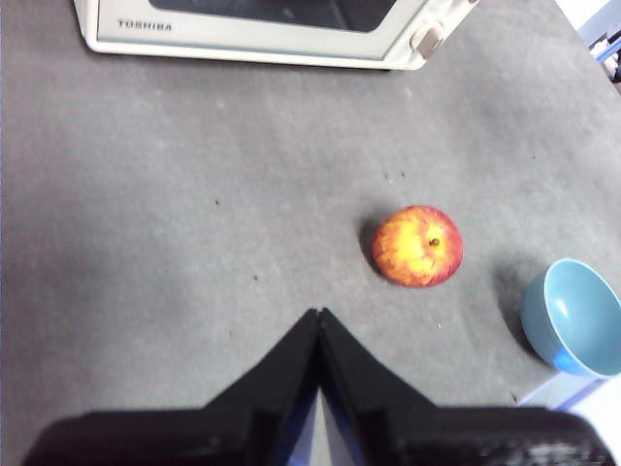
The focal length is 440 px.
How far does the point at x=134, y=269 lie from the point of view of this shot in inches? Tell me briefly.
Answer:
The camera is 12.6 inches from the point at x=134, y=269.
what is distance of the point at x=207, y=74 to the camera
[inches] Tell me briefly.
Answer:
The depth is 16.7 inches.
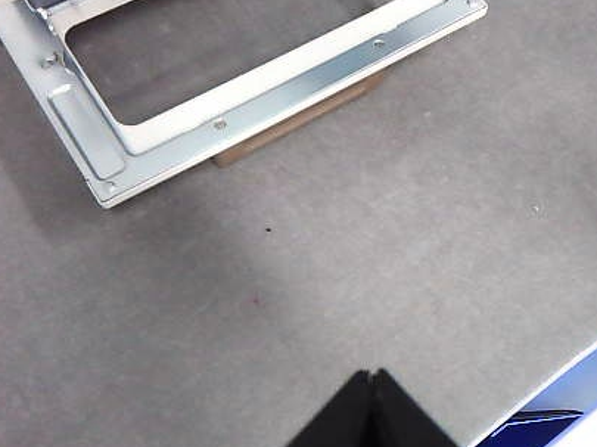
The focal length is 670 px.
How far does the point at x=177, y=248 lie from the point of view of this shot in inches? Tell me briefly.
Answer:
The camera is 17.3 inches from the point at x=177, y=248.
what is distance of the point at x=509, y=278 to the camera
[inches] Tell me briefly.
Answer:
The depth is 16.8 inches.
